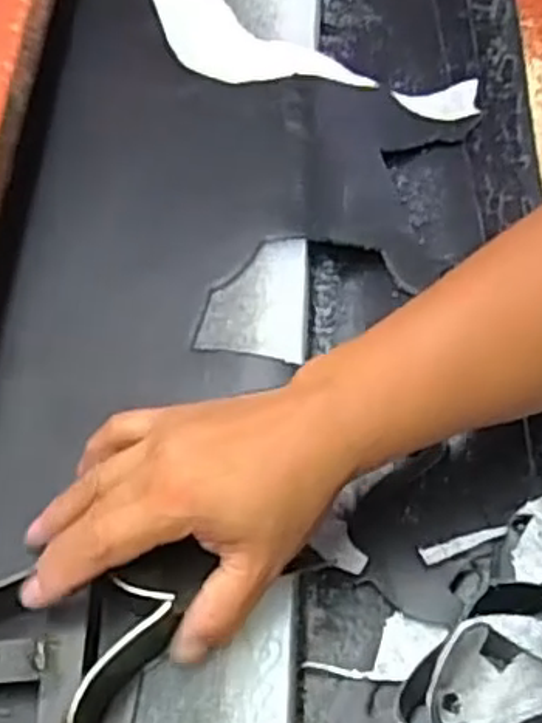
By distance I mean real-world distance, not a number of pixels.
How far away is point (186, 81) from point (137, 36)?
0.216 ft

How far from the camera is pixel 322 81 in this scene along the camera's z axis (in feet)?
2.106

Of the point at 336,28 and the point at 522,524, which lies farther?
the point at 336,28

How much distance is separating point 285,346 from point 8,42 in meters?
0.260

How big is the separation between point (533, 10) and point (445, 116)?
0.120 meters

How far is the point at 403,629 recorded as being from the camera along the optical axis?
0.432 m

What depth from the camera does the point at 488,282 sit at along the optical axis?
0.413 m

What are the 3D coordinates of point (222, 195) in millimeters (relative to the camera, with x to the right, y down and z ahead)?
(-30, -102, 581)

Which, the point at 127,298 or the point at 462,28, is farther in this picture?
the point at 462,28

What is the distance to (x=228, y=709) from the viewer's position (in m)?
0.391

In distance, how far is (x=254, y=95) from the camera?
24.68 inches

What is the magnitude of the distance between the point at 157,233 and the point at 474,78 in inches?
9.97

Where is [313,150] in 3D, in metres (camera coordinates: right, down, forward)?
(0.028, -0.136, 0.605)

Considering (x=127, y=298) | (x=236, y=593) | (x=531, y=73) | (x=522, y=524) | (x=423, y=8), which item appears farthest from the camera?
(x=423, y=8)

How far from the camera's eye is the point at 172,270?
1.809 feet

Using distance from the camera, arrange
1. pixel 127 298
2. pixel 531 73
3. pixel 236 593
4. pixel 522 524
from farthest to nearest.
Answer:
1. pixel 531 73
2. pixel 127 298
3. pixel 522 524
4. pixel 236 593

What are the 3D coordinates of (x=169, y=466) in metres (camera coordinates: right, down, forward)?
(-0.044, 0.046, 0.396)

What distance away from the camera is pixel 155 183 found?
601mm

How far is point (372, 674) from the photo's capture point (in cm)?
42.2

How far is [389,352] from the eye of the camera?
413mm

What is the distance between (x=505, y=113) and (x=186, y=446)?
1.133 ft

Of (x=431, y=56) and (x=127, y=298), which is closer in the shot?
(x=127, y=298)
